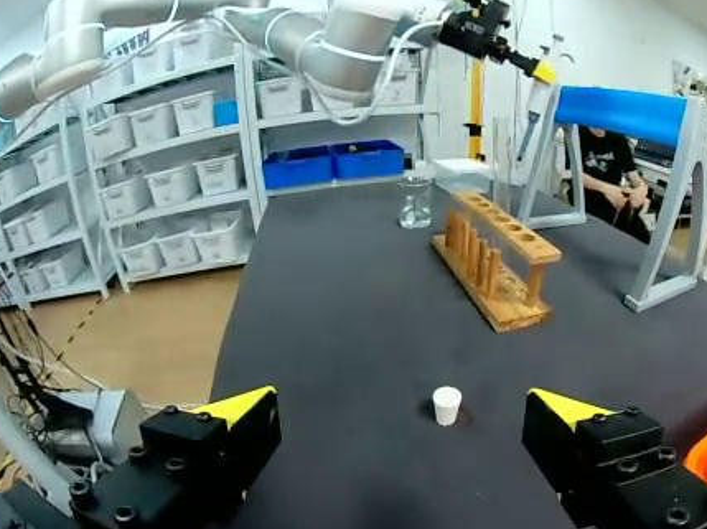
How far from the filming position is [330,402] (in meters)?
0.281

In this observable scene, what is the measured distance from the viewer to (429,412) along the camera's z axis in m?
0.258

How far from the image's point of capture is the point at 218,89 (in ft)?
6.771

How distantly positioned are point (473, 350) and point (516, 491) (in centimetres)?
15.6

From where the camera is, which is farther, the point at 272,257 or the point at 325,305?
the point at 272,257

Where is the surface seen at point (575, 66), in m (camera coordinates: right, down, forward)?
(1.958, -1.864, 2.328)

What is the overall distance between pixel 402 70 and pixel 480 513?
2067 millimetres

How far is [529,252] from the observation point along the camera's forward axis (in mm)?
307

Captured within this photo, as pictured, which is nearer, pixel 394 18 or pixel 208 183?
pixel 394 18

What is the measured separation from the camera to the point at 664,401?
197 millimetres

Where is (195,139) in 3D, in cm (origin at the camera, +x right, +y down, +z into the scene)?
(-97.9, -74.8, 186.2)

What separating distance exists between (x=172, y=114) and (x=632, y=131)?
90.06 inches

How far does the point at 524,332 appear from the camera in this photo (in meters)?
0.328

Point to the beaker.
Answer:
(414, 201)

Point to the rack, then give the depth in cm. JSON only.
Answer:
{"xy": [496, 262], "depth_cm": 35.1}

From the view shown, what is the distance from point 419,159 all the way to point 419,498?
8.610ft

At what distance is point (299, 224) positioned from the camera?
0.702 m

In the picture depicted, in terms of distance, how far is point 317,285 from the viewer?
467mm

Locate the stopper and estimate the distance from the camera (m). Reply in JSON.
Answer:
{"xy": [445, 406], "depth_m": 0.232}

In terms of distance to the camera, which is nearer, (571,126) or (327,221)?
(571,126)
